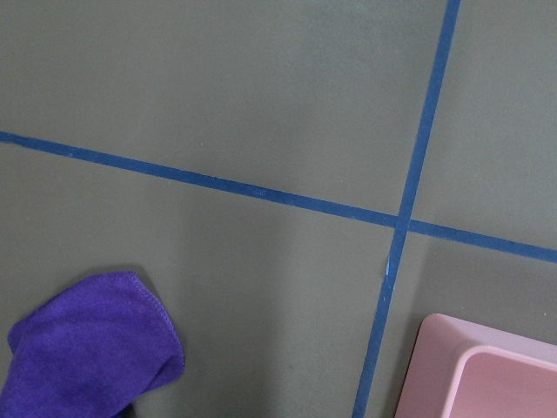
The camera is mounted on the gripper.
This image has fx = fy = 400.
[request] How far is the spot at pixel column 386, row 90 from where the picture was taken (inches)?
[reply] 12.9 inches.
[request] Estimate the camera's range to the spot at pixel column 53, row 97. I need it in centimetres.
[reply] 34.9 centimetres.
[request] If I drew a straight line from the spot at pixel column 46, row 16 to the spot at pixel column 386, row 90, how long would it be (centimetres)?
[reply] 29.9 centimetres.
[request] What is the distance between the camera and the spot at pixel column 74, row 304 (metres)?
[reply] 0.330 metres.
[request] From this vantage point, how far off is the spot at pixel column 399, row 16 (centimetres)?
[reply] 32.5 centimetres.
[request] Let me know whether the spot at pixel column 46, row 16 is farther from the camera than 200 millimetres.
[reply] Yes.
